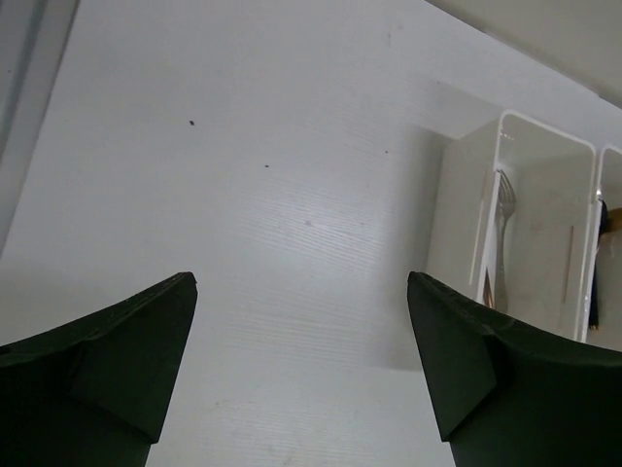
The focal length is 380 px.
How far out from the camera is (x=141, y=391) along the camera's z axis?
103mm

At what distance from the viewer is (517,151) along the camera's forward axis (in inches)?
17.54

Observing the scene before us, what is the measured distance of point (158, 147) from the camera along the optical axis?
0.345 metres

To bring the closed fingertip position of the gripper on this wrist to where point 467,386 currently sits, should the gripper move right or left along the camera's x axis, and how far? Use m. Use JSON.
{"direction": "right", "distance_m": 0.042}

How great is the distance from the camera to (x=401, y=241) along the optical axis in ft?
1.416

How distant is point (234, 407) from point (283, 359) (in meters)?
0.063

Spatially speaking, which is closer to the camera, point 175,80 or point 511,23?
point 175,80

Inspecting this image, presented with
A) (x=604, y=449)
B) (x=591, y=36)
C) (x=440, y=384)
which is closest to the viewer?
(x=604, y=449)

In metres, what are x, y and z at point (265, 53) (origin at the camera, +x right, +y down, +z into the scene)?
(-0.049, -0.188, 0.382)

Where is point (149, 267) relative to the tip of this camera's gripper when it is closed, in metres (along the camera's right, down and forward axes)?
(-0.142, 0.009, 0.191)

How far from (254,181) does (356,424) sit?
27.9 centimetres

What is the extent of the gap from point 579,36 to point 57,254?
0.621 m

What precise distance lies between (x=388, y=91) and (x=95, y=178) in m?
0.314

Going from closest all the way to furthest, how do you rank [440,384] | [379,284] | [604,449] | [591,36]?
1. [604,449]
2. [440,384]
3. [379,284]
4. [591,36]

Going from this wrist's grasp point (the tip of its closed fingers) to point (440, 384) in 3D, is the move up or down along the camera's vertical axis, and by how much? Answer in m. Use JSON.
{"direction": "down", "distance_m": 0.026}

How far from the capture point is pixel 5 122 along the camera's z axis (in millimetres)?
315

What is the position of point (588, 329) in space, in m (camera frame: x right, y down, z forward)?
(0.374, 0.123, 0.513)

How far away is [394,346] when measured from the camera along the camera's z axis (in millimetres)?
426

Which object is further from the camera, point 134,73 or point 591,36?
point 591,36

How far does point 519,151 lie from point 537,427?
453mm

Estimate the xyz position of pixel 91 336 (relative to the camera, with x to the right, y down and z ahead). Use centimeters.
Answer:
(-5.0, 2.2, 8.5)

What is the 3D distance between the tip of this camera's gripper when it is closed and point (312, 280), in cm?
24.6

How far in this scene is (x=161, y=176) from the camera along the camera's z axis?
0.346m

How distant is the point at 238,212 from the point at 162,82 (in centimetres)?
13.8

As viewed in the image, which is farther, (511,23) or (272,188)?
(511,23)

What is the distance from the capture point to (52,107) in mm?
317

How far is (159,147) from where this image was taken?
1.134 feet
